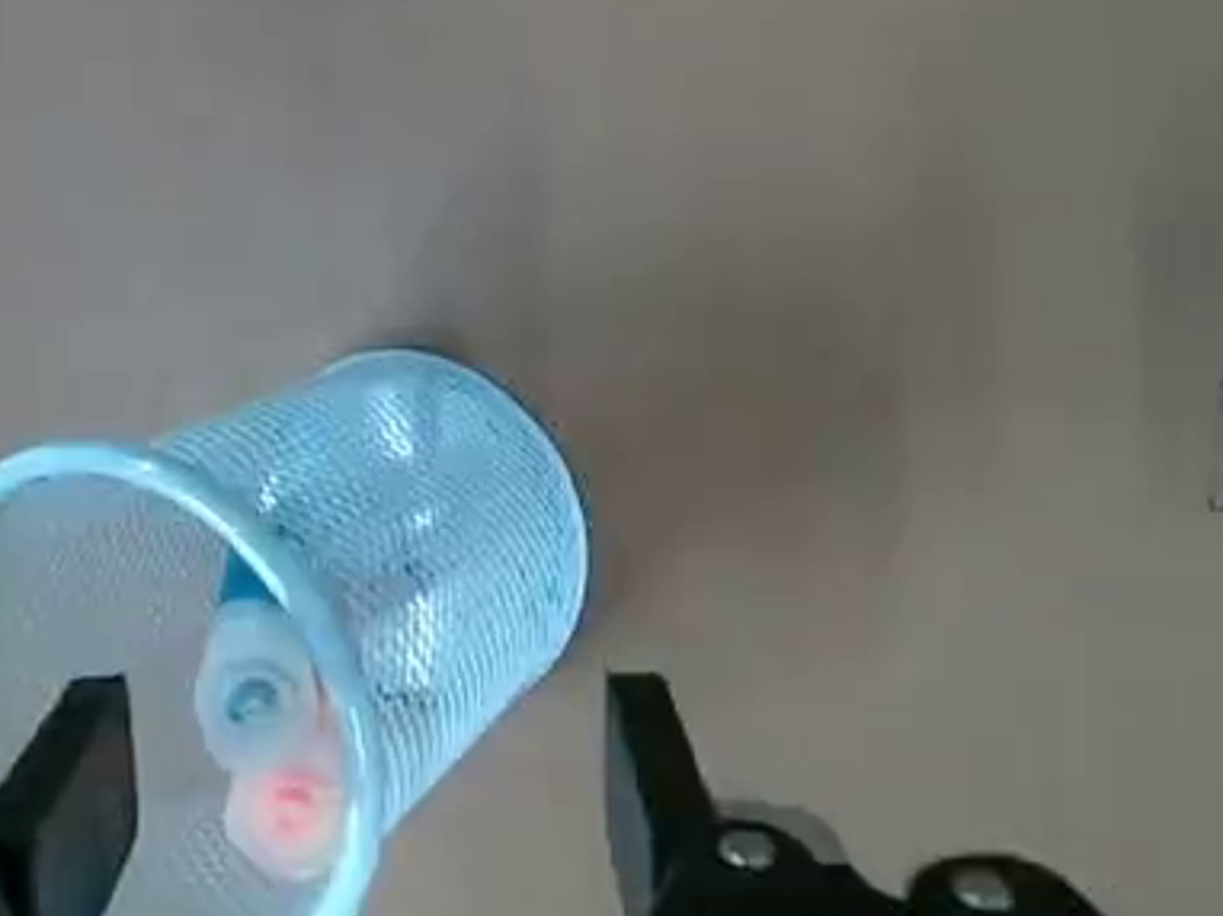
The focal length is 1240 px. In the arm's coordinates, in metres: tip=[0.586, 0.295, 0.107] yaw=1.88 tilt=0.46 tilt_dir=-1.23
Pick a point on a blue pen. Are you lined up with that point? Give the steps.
Blue pen: pixel (248, 696)
Spot straight below the gripper: (633, 493)
Offset right in the image ~ -0.032 m
Offset up in the image ~ -0.013 m
Image right, in the arm's axes = (cos(yaw), sin(yaw)) = (cos(1.88), sin(1.88)) = (-0.304, 0.953)
Image up, in the arm's axes = (-sin(yaw), cos(yaw)) = (-0.953, -0.304)
Move = offset right * image right + offset up * image up = -0.032 * (-0.304, 0.953) + (-0.013) * (-0.953, -0.304) = (0.022, -0.027) m
New position = tip + move = (0.586, 0.295) + (0.022, -0.027) = (0.608, 0.268) m
Distance to move = sqrt(0.022**2 + (-0.027)**2) = 0.035 m
Lined up (within 0.02 m)? 0.035 >= 0.02, so no
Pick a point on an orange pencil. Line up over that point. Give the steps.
Orange pencil: pixel (276, 811)
Spot straight below the gripper: (633, 493)
Offset right in the image ~ -0.029 m
Offset up in the image ~ -0.032 m
Image right, in the arm's axes = (cos(yaw), sin(yaw)) = (cos(1.88), sin(1.88)) = (-0.304, 0.953)
Image up, in the arm's axes = (-sin(yaw), cos(yaw)) = (-0.953, -0.304)
Move = offset right * image right + offset up * image up = -0.029 * (-0.304, 0.953) + (-0.032) * (-0.953, -0.304) = (0.039, -0.018) m
New position = tip + move = (0.586, 0.295) + (0.039, -0.018) = (0.625, 0.277) m
Distance to move = sqrt(0.039**2 + (-0.018)**2) = 0.043 m
Lined up before moving (within 0.02 m)? 0.043 >= 0.02, so no
